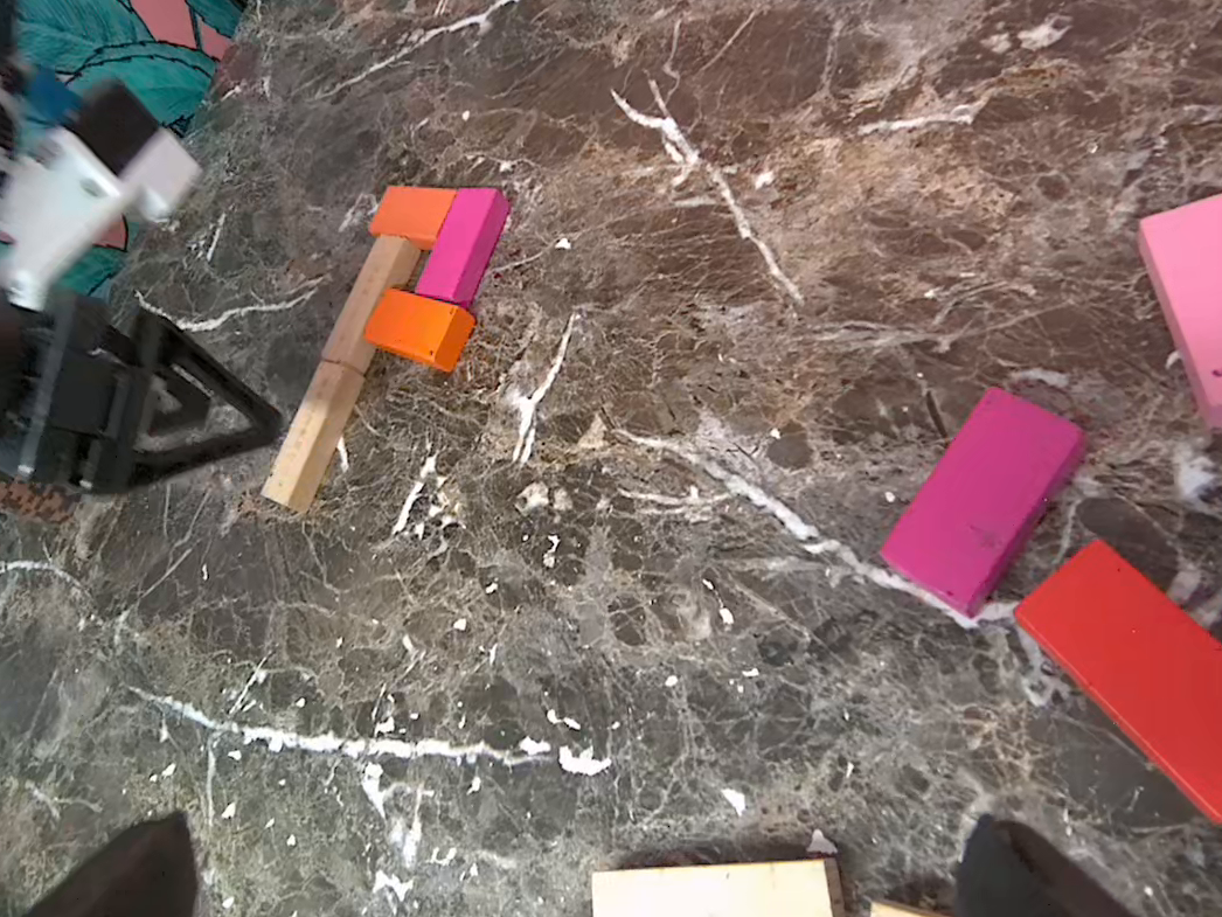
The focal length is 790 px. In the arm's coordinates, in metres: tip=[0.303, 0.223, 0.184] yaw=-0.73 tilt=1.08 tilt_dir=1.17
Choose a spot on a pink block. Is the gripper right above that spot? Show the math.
Pink block: at (1011, 460)
Going straight down, the gripper lands at: (884, 883)
Error right in the picture ≈ 0.059 m
Error up in the picture ≈ 0.102 m
Picture right, in the arm's axes = (cos(yaw), sin(yaw)) = (cos(-0.73), sin(-0.73)) = (0.745, -0.667)
Picture up, in the arm's axes = (-sin(yaw), cos(yaw)) = (0.667, 0.745)
Move = error right × picture right + error up × picture up = 0.059 × (0.745, -0.667) + 0.102 × (0.667, 0.745) = (0.112, 0.037) m
Target = tip + move = (0.303, 0.223) + (0.112, 0.037) = (0.415, 0.260) m
Distance to move = √(0.112² + 0.037²) = 0.118 m
Lined up (within 0.02 m)? 0.118 ≥ 0.02, so no
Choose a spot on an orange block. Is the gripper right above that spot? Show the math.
Orange block: at (418, 328)
Going straight down, the gripper lands at: (884, 883)
Error right in the picture ≈ -0.180 m
Error up in the picture ≈ 0.228 m
Picture right, in the arm's axes = (cos(yaw), sin(yaw)) = (cos(-0.73), sin(-0.73)) = (0.745, -0.667)
Picture up, in the arm's axes = (-sin(yaw), cos(yaw)) = (0.667, 0.745)
Move = error right × picture right + error up × picture up = -0.180 × (0.745, -0.667) + 0.228 × (0.667, 0.745) = (0.018, 0.290) m
Target = tip + move = (0.303, 0.223) + (0.018, 0.290) = (0.321, 0.513) m
Distance to move = √(0.018² + 0.290²) = 0.291 m
Lined up (within 0.02 m)? 0.291 ≥ 0.02, so no
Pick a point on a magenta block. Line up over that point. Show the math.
Magenta block: at (473, 227)
Going straight down, the gripper lands at: (884, 883)
Error right in the picture ≈ -0.147 m
Error up in the picture ≈ 0.274 m
Picture right, in the arm's axes = (cos(yaw), sin(yaw)) = (cos(-0.73), sin(-0.73)) = (0.745, -0.667)
Picture up, in the arm's axes = (-sin(yaw), cos(yaw)) = (0.667, 0.745)
Move = error right × picture right + error up × picture up = -0.147 × (0.745, -0.667) + 0.274 × (0.667, 0.745) = (0.073, 0.302) m
Target = tip + move = (0.303, 0.223) + (0.073, 0.302) = (0.376, 0.525) m
Distance to move = √(0.073² + 0.302²) = 0.311 m
Lined up already (within 0.02 m)? 0.311 ≥ 0.02, so no
